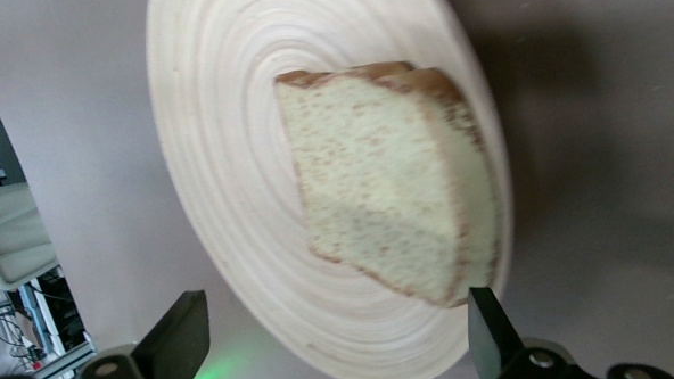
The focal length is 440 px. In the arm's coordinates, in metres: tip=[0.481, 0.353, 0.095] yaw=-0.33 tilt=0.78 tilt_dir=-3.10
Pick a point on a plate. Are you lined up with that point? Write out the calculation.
Plate: pixel (252, 10)
Going straight down, the gripper lands at: (408, 244)
Gap right in the image ≈ -0.143 m
Gap up in the image ≈ 0.090 m
Image right, in the arm's axes = (cos(yaw), sin(yaw)) = (cos(-0.33), sin(-0.33)) = (0.946, -0.324)
Image up, in the arm's axes = (-sin(yaw), cos(yaw)) = (0.324, 0.946)
Move = gap right × image right + gap up × image up = -0.143 × (0.946, -0.324) + 0.090 × (0.324, 0.946) = (-0.106, 0.131) m
New position = tip + move = (0.481, 0.353) + (-0.106, 0.131) = (0.375, 0.484) m
Length of the move = √((-0.106)² + 0.131²) = 0.169 m
Lined up (within 0.02 m)? 0.169 ≥ 0.02, so no
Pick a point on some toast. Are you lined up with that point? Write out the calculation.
Toast: pixel (380, 191)
Going straight down, the gripper lands at: (408, 244)
Gap right in the image ≈ -0.020 m
Gap up in the image ≈ 0.018 m
Image right, in the arm's axes = (cos(yaw), sin(yaw)) = (cos(-0.33), sin(-0.33)) = (0.946, -0.324)
Image up, in the arm's axes = (-sin(yaw), cos(yaw)) = (0.324, 0.946)
Move = gap right × image right + gap up × image up = -0.020 × (0.946, -0.324) + 0.018 × (0.324, 0.946) = (-0.013, 0.024) m
New position = tip + move = (0.481, 0.353) + (-0.013, 0.024) = (0.468, 0.377) m
Length of the move = √((-0.013)² + 0.024²) = 0.027 m
Lined up (within 0.02 m)? 0.027 ≥ 0.02, so no
